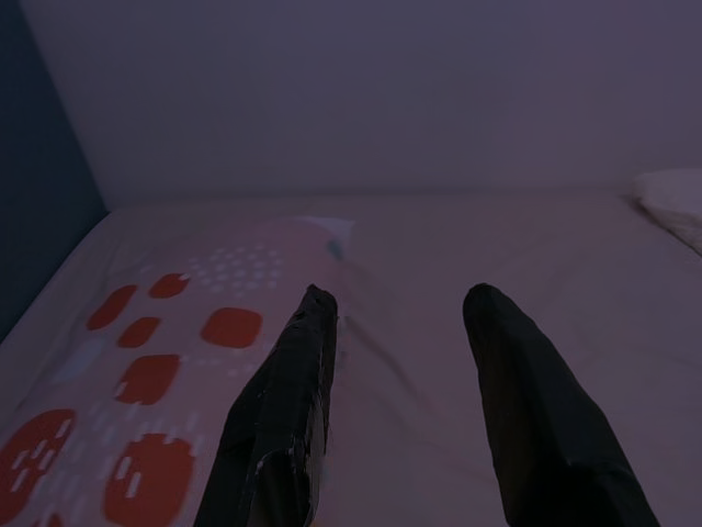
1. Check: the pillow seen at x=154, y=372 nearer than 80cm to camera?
yes
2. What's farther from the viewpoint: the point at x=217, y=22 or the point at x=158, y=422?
point at x=217, y=22
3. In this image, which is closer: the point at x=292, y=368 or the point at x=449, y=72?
point at x=292, y=368
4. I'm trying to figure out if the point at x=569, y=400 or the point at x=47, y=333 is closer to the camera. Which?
point at x=569, y=400
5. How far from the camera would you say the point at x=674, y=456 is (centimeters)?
51.3
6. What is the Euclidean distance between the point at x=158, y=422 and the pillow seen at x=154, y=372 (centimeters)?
5.5
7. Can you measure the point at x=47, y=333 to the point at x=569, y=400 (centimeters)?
83.0
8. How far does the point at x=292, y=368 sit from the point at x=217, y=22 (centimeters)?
90.8
